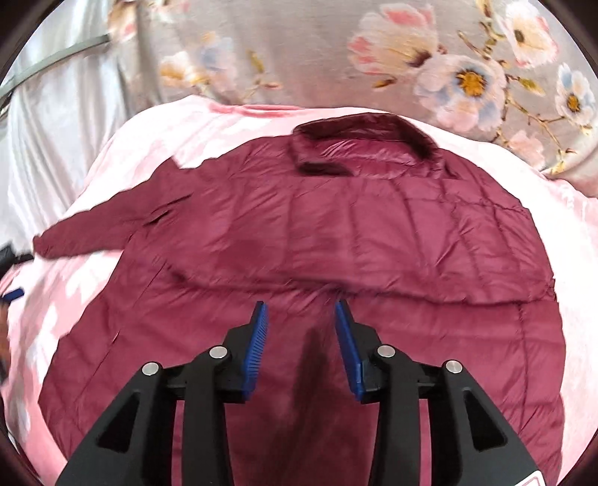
Of the surface at (257, 159) and the surface at (324, 262), the lower depth value goes to the surface at (324, 262).
In terms of distance to the camera, between the surface at (122, 308) and the surface at (155, 103) the larger belongs to the surface at (155, 103).
Of the surface at (180, 111) and the surface at (113, 329), the one sitting further away is the surface at (180, 111).
The camera is separated from the surface at (144, 138) by 417 millimetres.
The Euclidean distance from the surface at (257, 159) to the surface at (144, 138) measures 349 millimetres.
